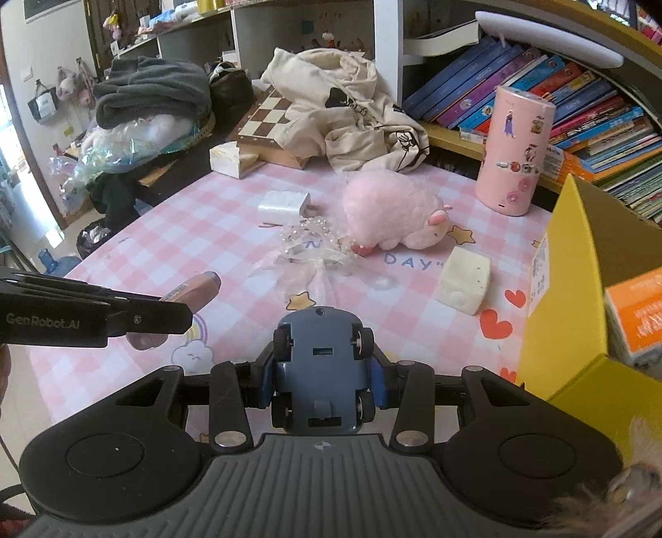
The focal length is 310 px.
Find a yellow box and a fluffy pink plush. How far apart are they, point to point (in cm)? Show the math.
Yellow box: at (564, 327), depth ~ 14.8 cm
Fluffy pink plush: at (389, 210), depth ~ 27.7 cm
Gap across the image ~ 13.0 cm
Depth gap = 27.7 - 14.8 = 12.9 cm
Straight-line distance = sqrt(gap across the image**2 + depth gap**2) = sqrt(13.0**2 + 12.9**2) = 18.3 cm
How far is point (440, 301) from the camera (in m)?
0.267
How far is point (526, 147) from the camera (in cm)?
28.8
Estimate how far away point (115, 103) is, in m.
0.365
